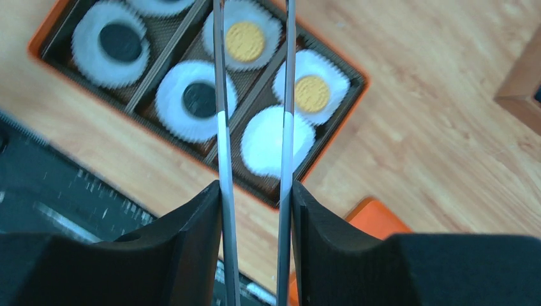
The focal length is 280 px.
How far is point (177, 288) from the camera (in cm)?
6.7
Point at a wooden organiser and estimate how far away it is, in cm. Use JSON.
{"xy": [173, 33], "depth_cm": 32.4}
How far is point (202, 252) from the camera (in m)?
0.092
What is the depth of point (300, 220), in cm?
9.8
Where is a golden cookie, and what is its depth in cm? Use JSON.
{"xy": [245, 36], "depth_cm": 33.5}
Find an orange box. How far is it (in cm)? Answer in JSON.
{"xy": [370, 217], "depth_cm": 40.4}
